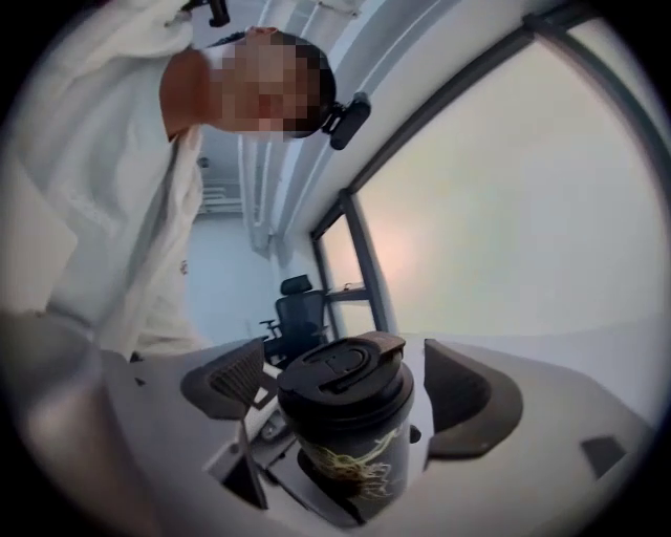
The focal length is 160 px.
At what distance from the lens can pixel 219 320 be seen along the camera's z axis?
7.443 feet

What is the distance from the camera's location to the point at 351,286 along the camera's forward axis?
157.3 centimetres

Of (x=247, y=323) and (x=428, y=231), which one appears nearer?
(x=428, y=231)

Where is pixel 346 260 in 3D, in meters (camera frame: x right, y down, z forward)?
(0.092, -0.047, 1.600)

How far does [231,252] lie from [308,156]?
228.8 cm

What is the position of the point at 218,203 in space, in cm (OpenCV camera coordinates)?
(-194.3, -100.3, 214.9)

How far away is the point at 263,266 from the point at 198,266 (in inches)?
46.63

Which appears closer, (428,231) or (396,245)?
(428,231)

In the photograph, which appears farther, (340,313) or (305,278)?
(340,313)

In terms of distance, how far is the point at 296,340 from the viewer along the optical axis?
4.586ft

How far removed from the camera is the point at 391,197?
1016 millimetres

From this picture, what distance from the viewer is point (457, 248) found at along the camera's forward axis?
2.270ft

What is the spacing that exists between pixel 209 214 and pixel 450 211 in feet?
11.548

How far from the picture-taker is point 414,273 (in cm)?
94.9

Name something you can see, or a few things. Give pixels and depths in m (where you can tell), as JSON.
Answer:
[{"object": "black lid", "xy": [343, 384]}, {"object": "cup", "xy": [358, 462]}, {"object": "office chair", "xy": [296, 316], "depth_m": 1.456}]

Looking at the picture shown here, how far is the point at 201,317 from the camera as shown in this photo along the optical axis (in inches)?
84.54

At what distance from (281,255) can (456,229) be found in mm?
2395

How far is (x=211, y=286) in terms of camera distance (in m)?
2.311
